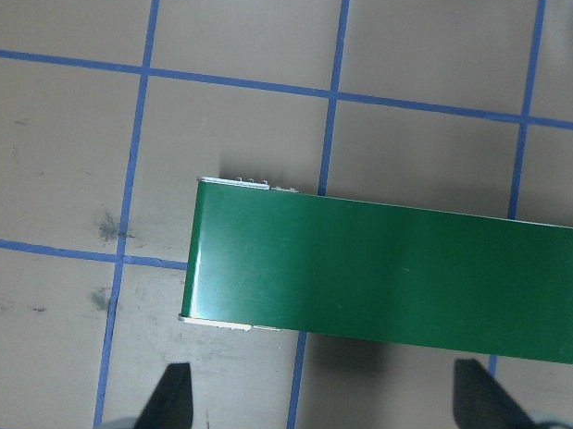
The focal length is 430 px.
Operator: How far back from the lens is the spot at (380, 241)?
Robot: 46.8 cm
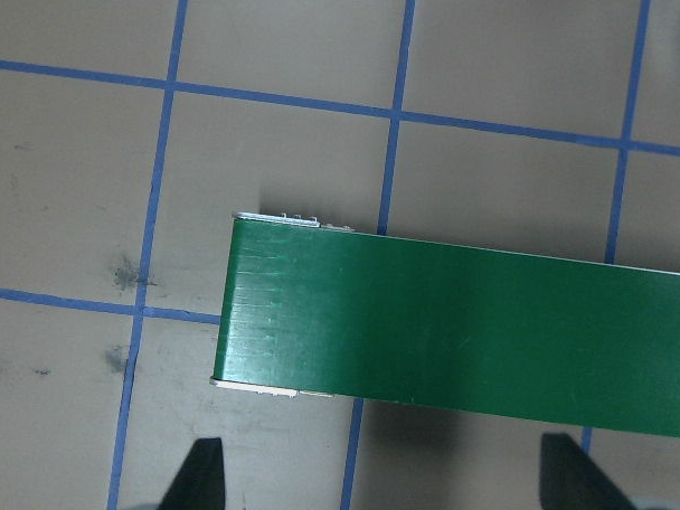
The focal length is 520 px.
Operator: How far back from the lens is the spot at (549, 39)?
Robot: 55.0 cm
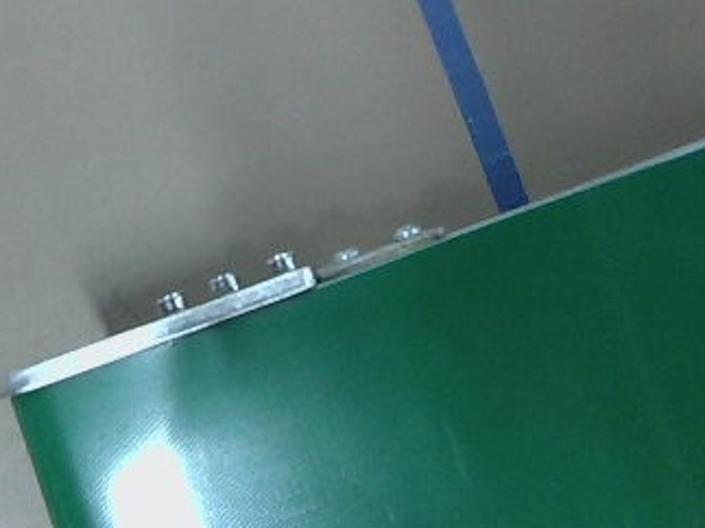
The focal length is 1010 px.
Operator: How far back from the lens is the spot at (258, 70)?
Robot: 30.9 cm
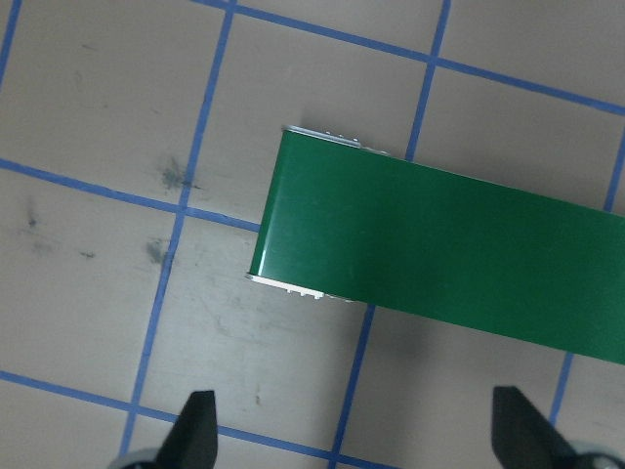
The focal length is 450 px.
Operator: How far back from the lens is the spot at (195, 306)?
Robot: 52.6 cm
